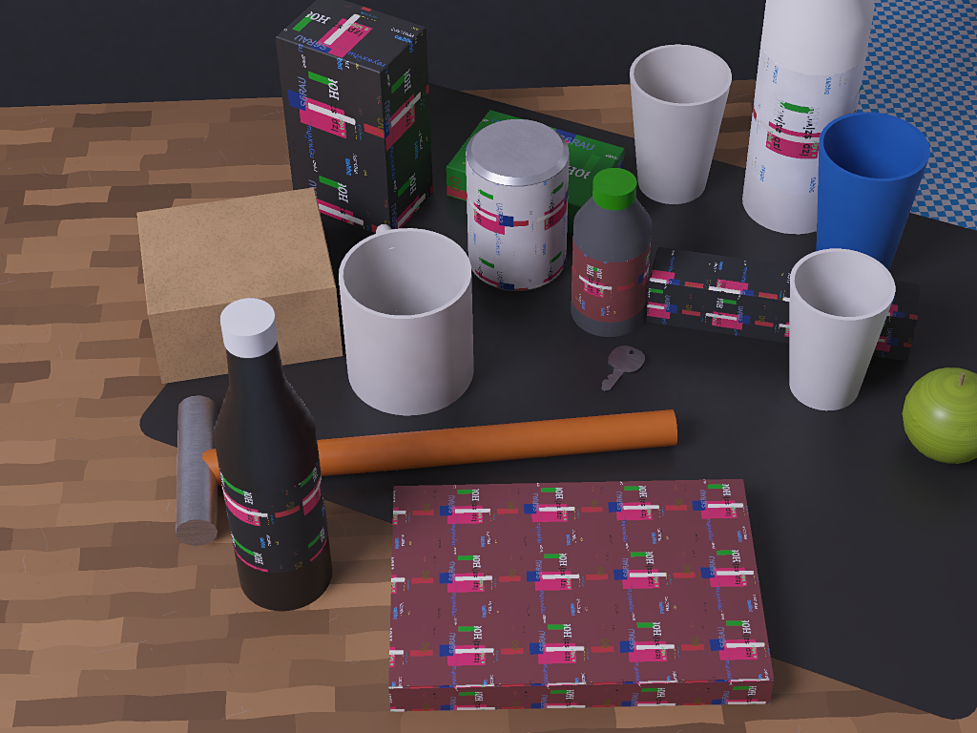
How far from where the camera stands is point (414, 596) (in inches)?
43.50

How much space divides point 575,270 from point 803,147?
0.197 metres

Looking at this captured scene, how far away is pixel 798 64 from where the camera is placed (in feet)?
4.141

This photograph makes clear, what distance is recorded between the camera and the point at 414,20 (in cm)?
165.5

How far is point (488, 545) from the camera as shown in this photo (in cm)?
113.2

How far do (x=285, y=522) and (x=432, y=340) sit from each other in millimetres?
190

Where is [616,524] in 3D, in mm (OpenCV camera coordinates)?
(82, 101, 1143)

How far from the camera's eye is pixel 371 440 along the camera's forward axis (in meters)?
1.195

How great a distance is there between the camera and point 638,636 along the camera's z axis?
1083mm

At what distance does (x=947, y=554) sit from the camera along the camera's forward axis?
1155mm

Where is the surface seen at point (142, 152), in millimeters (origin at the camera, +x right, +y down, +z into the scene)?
(-281, -174, 1451)

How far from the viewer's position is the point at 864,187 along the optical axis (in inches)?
49.01

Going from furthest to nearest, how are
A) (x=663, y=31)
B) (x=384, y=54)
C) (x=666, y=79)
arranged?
(x=663, y=31)
(x=666, y=79)
(x=384, y=54)

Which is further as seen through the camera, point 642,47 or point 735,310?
point 642,47

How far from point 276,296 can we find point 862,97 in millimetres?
1445

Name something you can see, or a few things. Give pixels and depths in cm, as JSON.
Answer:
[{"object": "book", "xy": [575, 596], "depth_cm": 110.4}, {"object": "can", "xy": [517, 204], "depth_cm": 126.5}]

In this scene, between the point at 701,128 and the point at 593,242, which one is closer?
the point at 593,242

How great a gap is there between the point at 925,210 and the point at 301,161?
1178 mm
